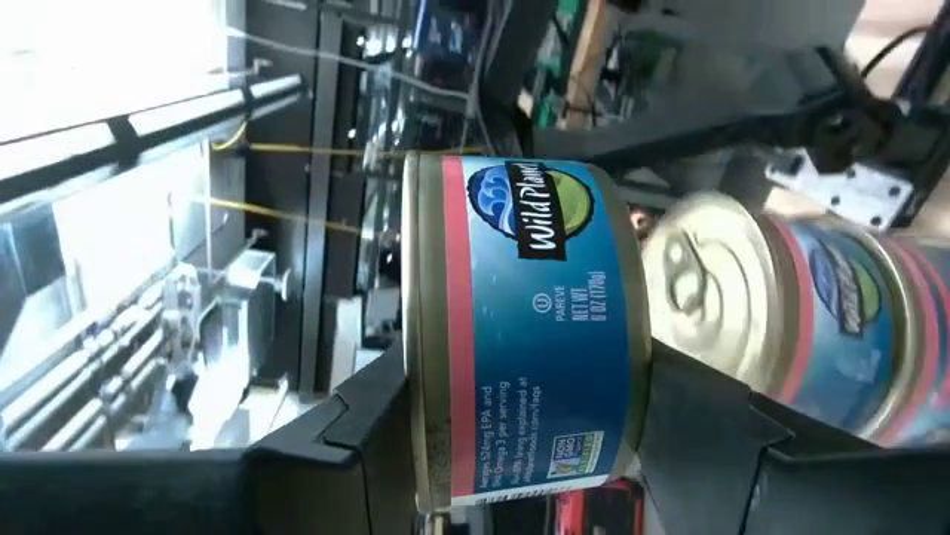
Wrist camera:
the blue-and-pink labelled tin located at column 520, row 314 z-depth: 8.4cm.
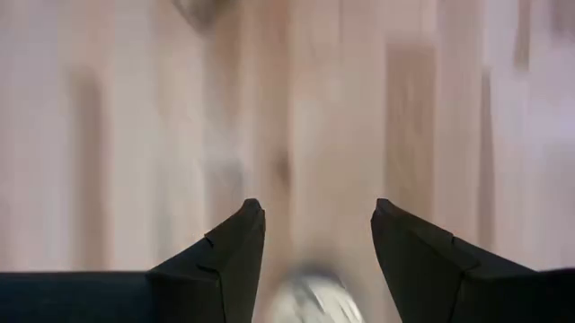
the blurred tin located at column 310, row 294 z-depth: 27.8cm.
